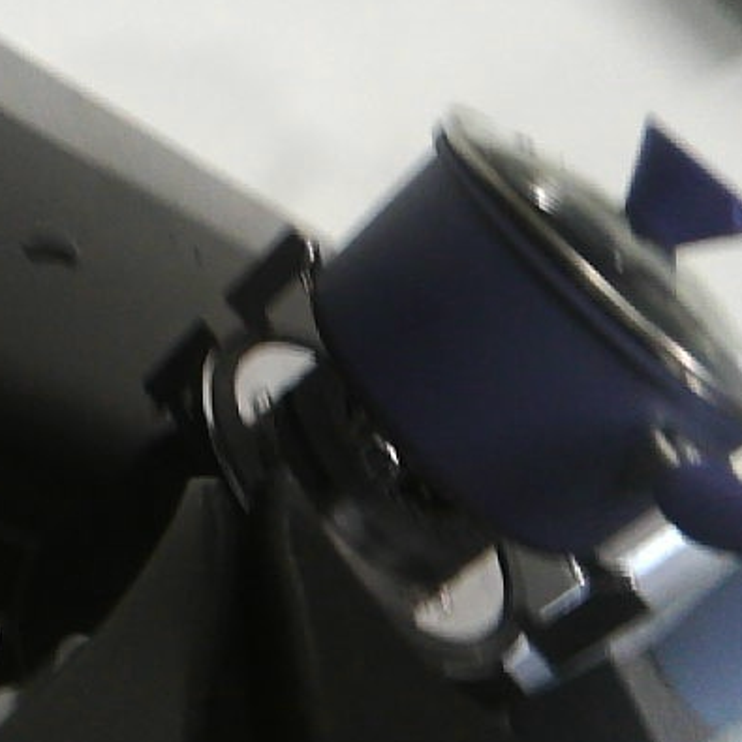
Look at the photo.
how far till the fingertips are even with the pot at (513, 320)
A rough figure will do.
About 17 centimeters

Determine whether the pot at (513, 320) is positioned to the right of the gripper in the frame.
Yes

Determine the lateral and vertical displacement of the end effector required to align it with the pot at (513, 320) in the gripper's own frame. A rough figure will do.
9 centimeters to the right and 4 centimeters down

